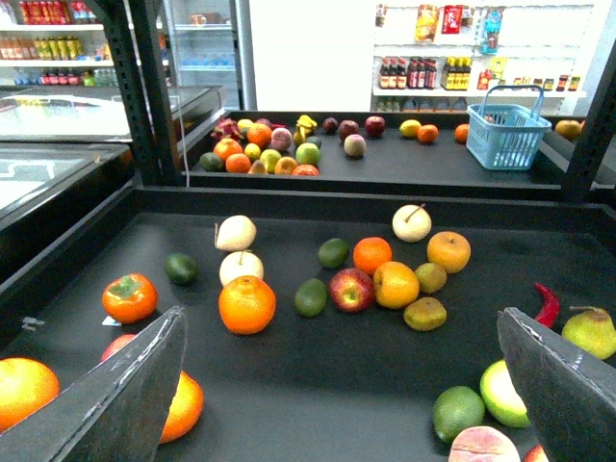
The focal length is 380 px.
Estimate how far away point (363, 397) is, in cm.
56.7
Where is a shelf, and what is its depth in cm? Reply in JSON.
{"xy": [318, 376], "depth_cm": 59.9}
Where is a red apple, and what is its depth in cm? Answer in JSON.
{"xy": [353, 290], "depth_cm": 70.3}
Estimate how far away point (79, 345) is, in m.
0.659
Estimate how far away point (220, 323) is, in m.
0.701
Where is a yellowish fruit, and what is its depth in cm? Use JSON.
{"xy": [432, 277], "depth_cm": 75.0}
